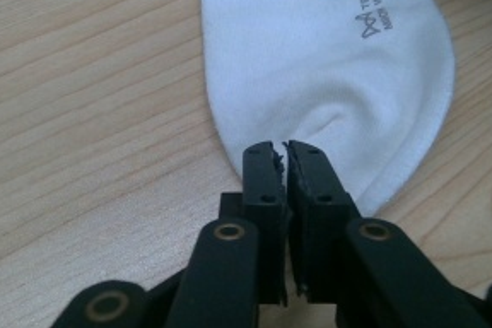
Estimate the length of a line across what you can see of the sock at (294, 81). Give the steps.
Physical span ≈ 8.3 cm
Edge pixels: (207, 81), (453, 81)
Span in pixels = 453 − 207 = 246 px
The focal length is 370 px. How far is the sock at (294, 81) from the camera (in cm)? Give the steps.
Depth = focal length × physical span / span in pixels = 370 × 8.3 / 246 = 12.5 cm
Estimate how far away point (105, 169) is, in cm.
11.9
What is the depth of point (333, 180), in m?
0.081
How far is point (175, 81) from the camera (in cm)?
13.1
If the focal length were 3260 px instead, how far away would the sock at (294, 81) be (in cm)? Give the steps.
Depth = focal length × physical span / span in pixels = 3260 × 8.3 / 246 = 110.0 cm
